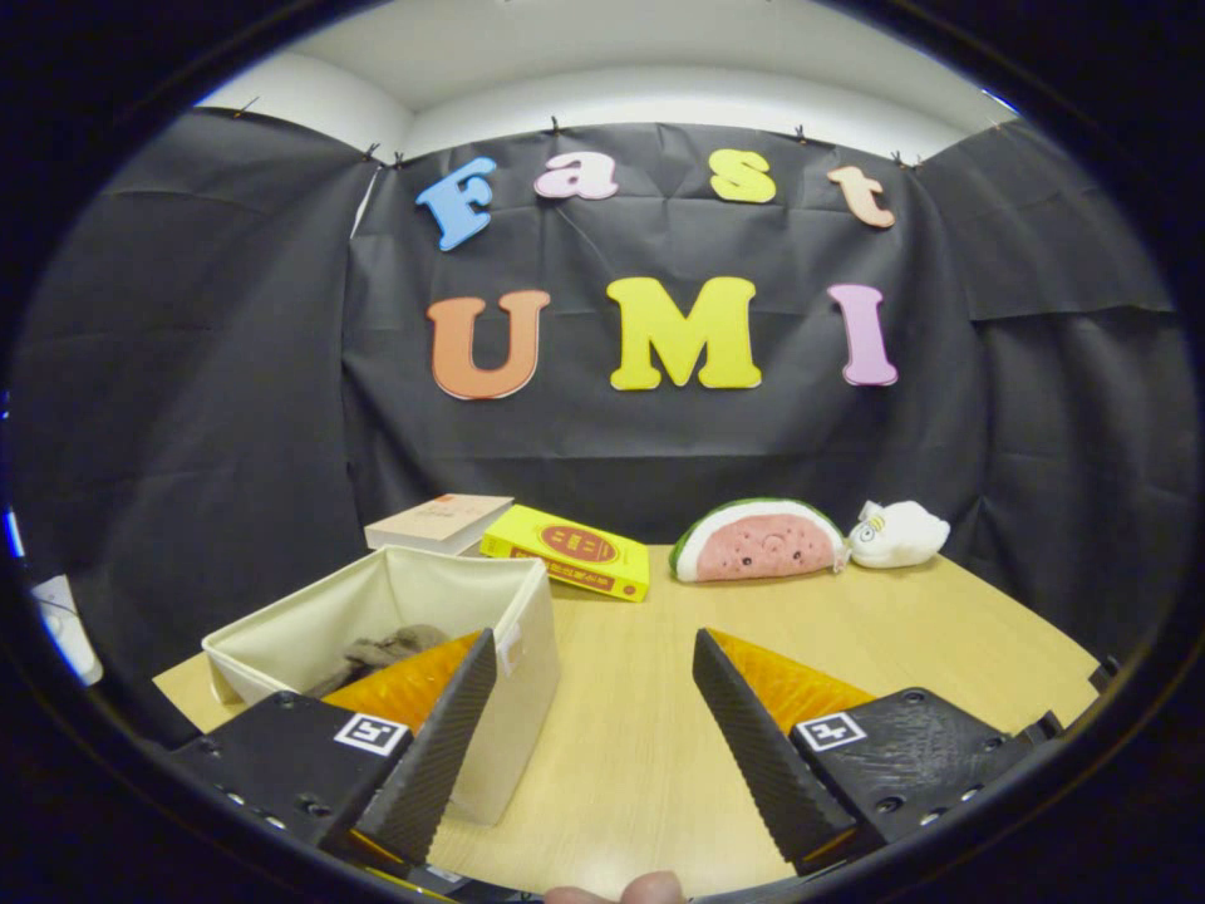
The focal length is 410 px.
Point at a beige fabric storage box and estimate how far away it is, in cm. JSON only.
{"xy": [402, 588], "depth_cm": 38.5}
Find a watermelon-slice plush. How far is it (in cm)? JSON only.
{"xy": [765, 538], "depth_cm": 61.3}
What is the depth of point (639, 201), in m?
0.85
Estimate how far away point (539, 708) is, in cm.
29.2
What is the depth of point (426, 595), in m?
0.38
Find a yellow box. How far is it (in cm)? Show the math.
Pixel: (598, 560)
Endpoints: (490, 527), (648, 577)
Span in the image = sqrt((648 - 490)^2 + (577 - 527)^2) = 166 px
Real span: about 26.1 cm
Depth = focal length * real span / span in the image = 410 * 26.1 / 166 = 64.5 cm
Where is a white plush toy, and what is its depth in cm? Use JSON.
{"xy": [899, 535], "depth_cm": 56.5}
